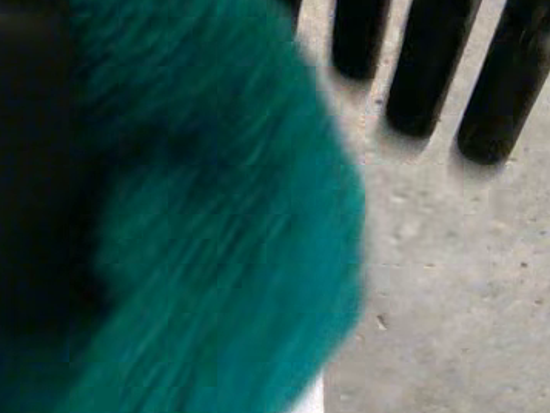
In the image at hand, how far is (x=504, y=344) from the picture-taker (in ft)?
1.83

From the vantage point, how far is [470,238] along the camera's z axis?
0.53 meters

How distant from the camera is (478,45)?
47.9 cm

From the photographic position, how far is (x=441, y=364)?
1.864 ft

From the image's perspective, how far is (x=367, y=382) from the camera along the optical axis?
1.901ft

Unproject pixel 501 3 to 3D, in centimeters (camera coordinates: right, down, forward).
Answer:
(17.2, -15.3, 47.0)

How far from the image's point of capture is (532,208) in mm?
516

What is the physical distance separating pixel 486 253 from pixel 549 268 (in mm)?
57

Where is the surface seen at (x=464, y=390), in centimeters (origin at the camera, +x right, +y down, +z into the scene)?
(18.1, 17.6, 57.6)

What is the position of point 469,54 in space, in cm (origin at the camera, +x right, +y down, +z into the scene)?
(15.2, -11.8, 48.3)

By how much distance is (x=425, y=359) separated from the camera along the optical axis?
0.57 metres

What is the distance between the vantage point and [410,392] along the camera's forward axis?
22.83 inches

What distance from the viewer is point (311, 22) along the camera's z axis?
48.2 centimetres
